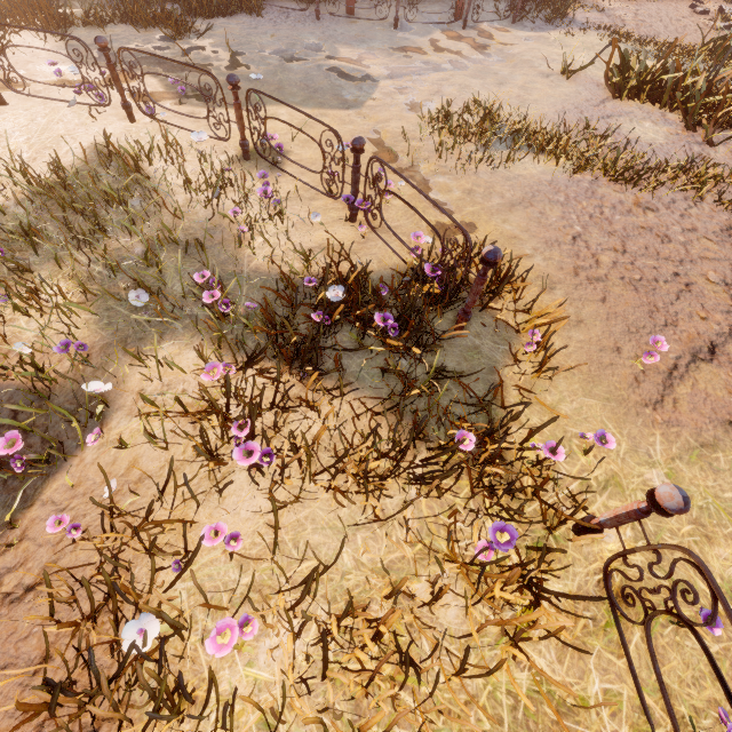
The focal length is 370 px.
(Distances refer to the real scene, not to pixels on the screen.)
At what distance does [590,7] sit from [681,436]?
15037 millimetres

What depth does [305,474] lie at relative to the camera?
8.54 ft

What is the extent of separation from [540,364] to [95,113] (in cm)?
721

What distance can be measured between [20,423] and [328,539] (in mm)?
2703

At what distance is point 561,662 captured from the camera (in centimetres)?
213

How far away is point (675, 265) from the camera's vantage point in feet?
15.0

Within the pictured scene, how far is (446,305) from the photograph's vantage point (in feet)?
11.9

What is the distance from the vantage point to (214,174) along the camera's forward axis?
187 inches

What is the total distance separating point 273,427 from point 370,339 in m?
1.28

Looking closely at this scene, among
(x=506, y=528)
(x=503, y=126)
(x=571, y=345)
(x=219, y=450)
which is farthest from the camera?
(x=503, y=126)

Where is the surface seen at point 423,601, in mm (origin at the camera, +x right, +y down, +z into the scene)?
(334, 1360, 2117)

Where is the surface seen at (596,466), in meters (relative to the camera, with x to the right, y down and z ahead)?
(1.77, 0.77, 2.82)

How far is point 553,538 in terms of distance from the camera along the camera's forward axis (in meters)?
2.61

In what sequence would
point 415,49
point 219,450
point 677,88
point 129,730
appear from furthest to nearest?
point 415,49 > point 677,88 > point 219,450 > point 129,730

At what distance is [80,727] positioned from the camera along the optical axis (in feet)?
5.86

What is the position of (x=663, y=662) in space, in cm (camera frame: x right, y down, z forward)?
(179, 179, 220)

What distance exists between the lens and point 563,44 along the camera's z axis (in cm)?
962

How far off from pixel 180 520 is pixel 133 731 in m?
0.98

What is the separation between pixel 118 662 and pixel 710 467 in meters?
4.39

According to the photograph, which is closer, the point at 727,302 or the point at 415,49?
the point at 727,302

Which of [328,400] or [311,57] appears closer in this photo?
[328,400]

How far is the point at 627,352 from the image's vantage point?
3.69m

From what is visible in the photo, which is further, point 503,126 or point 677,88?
point 677,88
